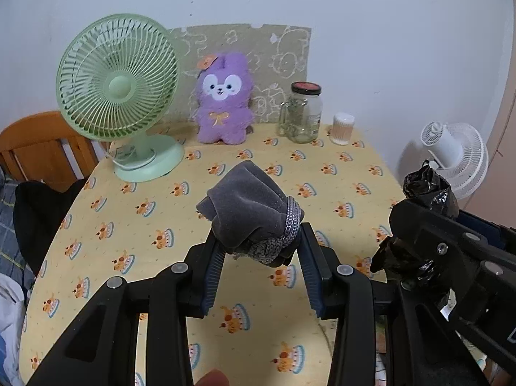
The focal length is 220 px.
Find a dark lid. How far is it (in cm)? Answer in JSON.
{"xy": [306, 89], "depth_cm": 45.9}
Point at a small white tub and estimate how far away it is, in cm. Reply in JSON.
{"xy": [342, 129], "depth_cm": 51.8}
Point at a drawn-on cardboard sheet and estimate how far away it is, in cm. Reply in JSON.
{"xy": [247, 44], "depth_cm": 49.0}
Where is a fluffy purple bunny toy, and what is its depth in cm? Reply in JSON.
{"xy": [223, 103], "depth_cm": 47.6}
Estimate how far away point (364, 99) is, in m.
0.596
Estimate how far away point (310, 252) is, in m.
0.092
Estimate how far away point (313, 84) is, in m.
0.494
